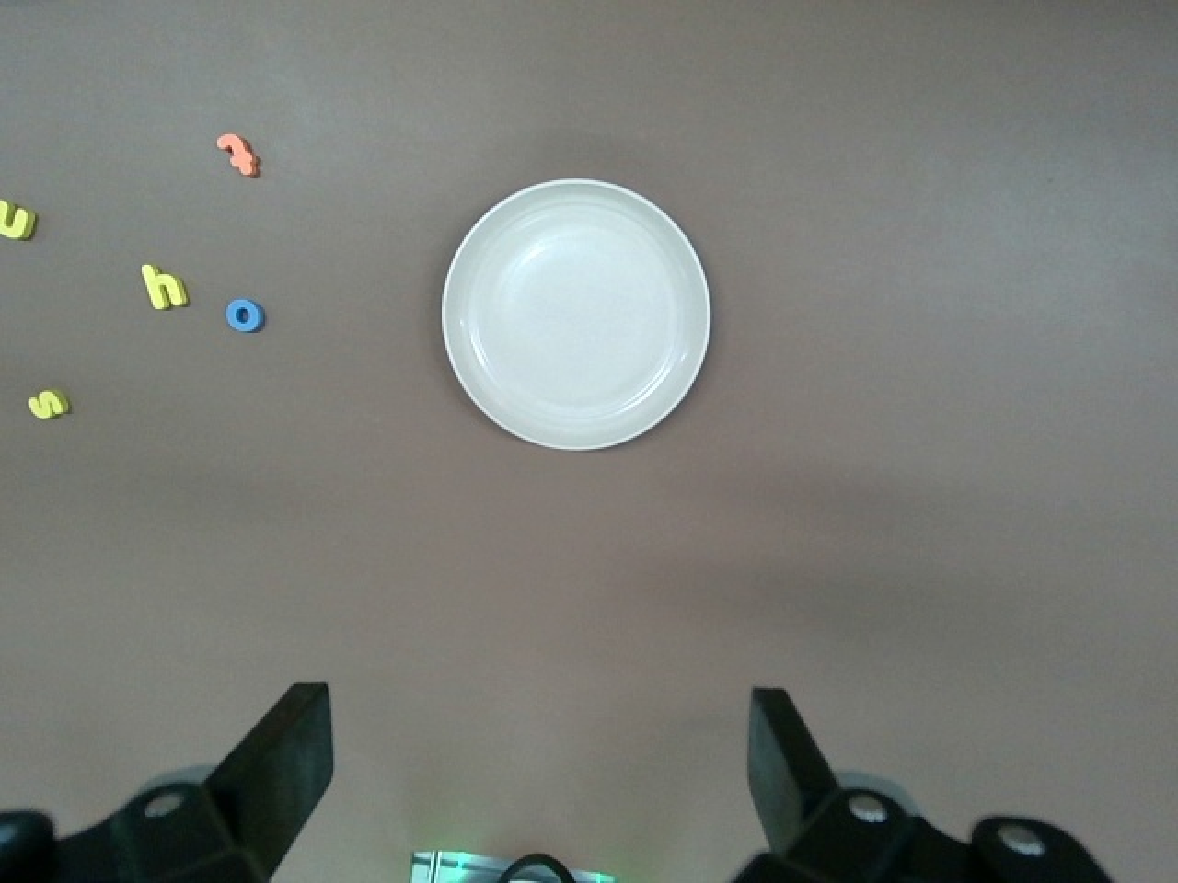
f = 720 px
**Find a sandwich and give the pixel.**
This photo doesn't show any sandwich.

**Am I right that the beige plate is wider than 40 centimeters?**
no

